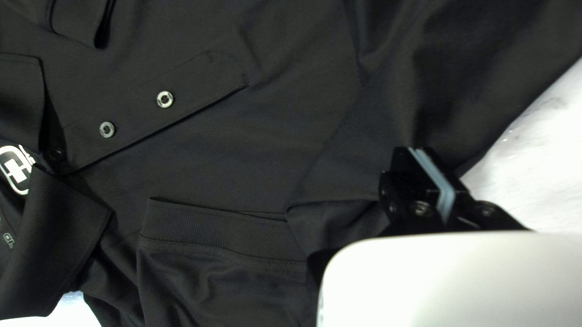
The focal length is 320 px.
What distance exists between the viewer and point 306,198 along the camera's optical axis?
207 millimetres

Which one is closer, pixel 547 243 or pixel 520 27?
pixel 547 243

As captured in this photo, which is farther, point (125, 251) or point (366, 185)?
point (125, 251)

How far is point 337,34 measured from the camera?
0.663ft

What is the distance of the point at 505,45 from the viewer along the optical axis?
18.4 cm

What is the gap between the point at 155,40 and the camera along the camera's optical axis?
21.2cm

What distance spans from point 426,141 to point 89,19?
0.739ft

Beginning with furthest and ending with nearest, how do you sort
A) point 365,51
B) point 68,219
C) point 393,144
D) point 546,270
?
point 68,219, point 365,51, point 393,144, point 546,270

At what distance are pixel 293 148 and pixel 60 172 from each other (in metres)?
0.17

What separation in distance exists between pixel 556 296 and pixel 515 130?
17.4 centimetres

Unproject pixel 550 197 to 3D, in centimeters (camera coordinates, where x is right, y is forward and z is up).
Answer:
(17.6, 20.8, -2.1)

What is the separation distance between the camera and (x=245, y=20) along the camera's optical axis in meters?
0.20

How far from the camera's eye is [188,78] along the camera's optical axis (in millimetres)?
216

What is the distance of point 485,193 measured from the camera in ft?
0.70

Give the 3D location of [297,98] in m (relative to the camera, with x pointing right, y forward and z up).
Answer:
(0.011, 0.213, 0.045)

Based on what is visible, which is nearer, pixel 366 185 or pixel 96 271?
pixel 366 185

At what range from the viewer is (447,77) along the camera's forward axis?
0.592 ft

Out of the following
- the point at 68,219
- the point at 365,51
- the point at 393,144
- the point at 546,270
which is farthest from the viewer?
the point at 68,219

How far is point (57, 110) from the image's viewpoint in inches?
9.07

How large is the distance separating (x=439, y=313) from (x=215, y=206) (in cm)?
18.8

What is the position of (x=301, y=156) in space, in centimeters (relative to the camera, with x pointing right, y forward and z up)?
(1.4, 22.0, 0.6)

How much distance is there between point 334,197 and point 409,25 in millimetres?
107
